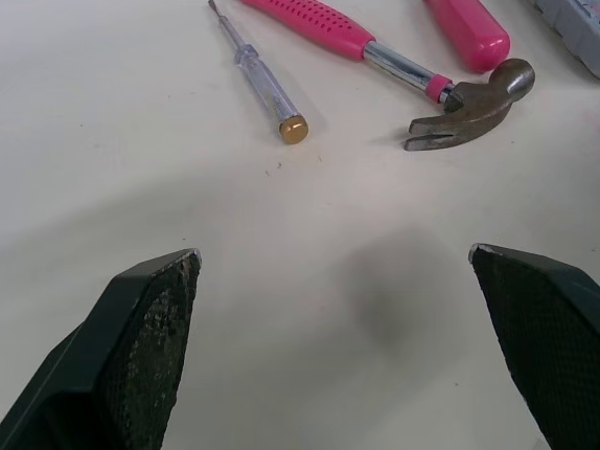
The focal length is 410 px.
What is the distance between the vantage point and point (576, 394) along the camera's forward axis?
66mm

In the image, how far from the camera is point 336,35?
0.204 meters

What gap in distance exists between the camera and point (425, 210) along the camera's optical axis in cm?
16.1

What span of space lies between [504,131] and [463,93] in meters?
0.030

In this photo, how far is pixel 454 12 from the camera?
0.212 metres

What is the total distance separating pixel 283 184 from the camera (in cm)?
16.9

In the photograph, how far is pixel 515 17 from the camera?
0.791 ft

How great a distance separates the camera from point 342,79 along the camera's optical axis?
0.206 metres

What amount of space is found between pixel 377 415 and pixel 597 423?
66mm

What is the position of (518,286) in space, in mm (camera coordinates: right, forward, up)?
(44, 82, -12)

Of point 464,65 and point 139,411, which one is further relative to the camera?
point 464,65

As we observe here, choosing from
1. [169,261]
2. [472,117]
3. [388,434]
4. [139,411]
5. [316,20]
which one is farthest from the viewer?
[316,20]

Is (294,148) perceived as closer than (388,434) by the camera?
No

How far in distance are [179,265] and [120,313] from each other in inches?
0.97

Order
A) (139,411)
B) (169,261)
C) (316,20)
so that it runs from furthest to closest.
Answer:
(316,20), (169,261), (139,411)

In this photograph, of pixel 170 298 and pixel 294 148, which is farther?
pixel 294 148

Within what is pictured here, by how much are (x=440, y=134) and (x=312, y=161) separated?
54 mm

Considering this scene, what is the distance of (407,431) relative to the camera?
0.381ft

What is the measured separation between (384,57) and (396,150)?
2.02 inches

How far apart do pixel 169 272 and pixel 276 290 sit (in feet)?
0.205

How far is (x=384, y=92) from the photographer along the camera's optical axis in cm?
20.1

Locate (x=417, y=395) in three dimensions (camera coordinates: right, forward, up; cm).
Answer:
(3.4, 12.1, -5.0)

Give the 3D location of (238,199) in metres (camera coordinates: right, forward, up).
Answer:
(-0.024, 0.165, 0.010)
